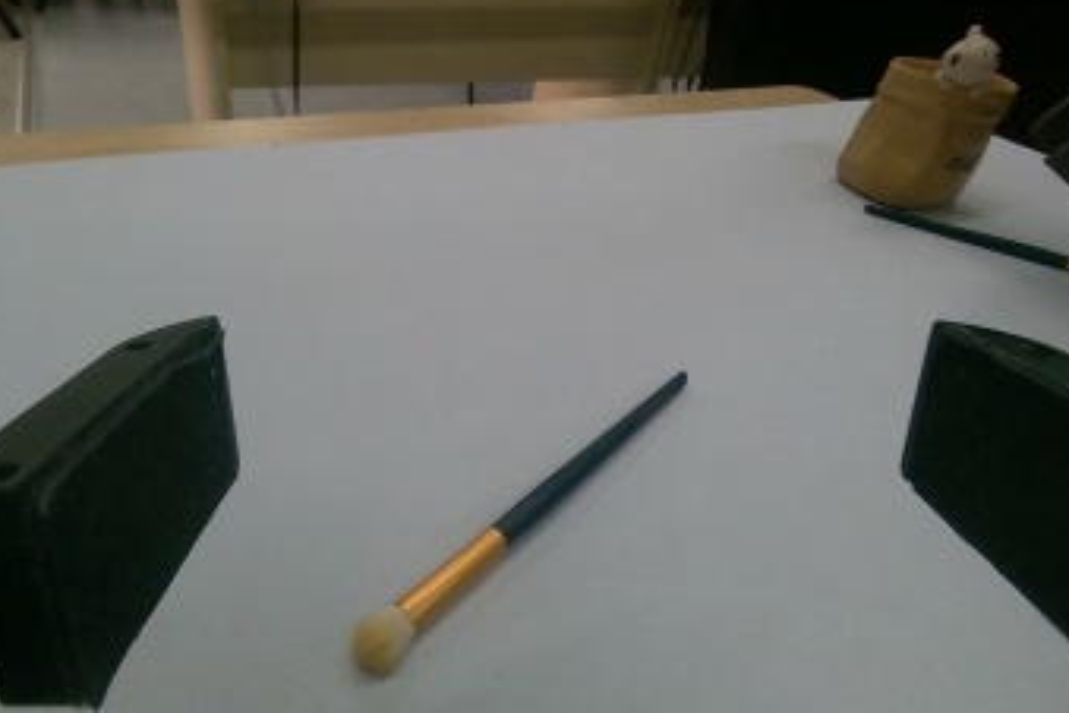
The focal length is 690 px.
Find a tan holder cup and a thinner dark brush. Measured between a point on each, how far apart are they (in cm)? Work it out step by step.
Tan holder cup: pixel (925, 130), depth ≈ 40.4 cm
Thinner dark brush: pixel (1004, 244), depth ≈ 39.3 cm
Gap across the image ≈ 7.9 cm
Depth gap = 40.4 - 39.3 = 1.1 cm
Total distance = √(gap across the image² + depth gap²) = √(7.9² + 1.1²) = 8.0 cm
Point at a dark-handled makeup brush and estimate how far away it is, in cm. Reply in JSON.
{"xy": [525, 518], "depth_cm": 18.9}
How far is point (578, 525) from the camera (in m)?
0.199
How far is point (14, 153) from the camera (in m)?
0.392
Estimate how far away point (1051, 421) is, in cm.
7.3
